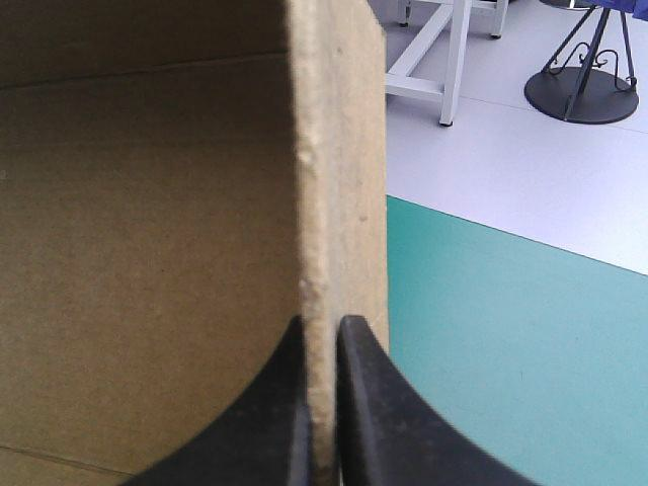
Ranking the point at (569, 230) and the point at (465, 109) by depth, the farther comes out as the point at (465, 109).
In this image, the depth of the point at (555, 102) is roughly two hundred thirty centimetres.
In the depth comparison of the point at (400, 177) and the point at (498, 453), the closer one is the point at (498, 453).
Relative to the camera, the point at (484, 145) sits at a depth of two hundred fifteen centimetres.
